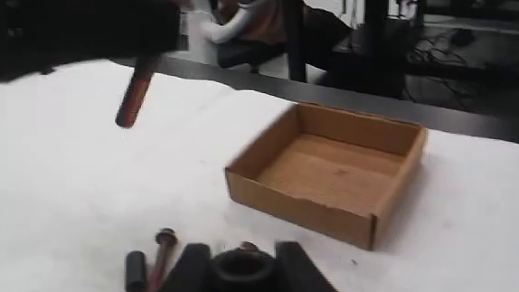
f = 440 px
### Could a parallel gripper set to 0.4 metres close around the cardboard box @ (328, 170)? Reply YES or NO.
YES

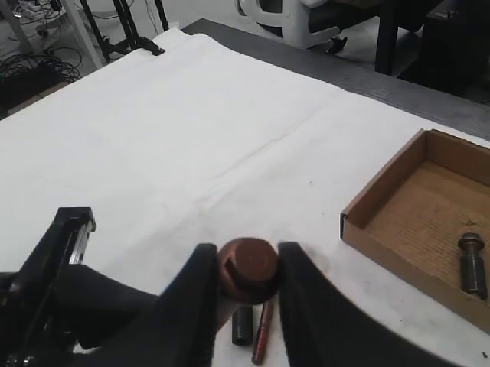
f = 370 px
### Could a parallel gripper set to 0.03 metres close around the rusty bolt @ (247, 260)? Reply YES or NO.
YES

